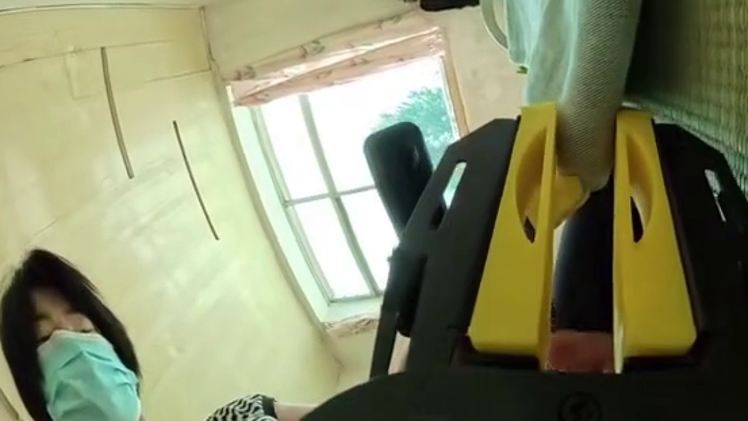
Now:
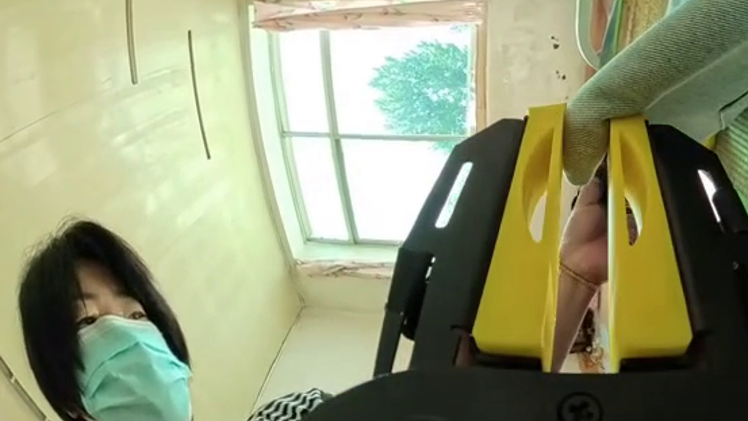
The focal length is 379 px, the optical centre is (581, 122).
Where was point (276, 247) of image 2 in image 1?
[300, 313]
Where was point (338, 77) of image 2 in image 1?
[325, 137]
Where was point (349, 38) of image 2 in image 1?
[326, 97]
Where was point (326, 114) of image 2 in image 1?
[322, 175]
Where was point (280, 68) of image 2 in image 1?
[269, 140]
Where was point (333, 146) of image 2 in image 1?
[335, 205]
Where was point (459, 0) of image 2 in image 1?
[418, 36]
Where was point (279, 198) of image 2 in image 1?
[294, 265]
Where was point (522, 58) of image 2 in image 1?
[493, 79]
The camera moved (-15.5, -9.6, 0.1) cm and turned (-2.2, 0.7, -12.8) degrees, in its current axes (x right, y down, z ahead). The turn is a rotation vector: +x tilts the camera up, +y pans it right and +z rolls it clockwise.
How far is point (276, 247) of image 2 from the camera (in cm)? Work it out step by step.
In image 1: (300, 313)
Lens distortion: too large to triangulate
Estimated depth ~ 284.8 cm
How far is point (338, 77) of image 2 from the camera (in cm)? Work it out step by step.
In image 1: (325, 137)
Lens distortion: too large to triangulate
Estimated depth ~ 270.9 cm
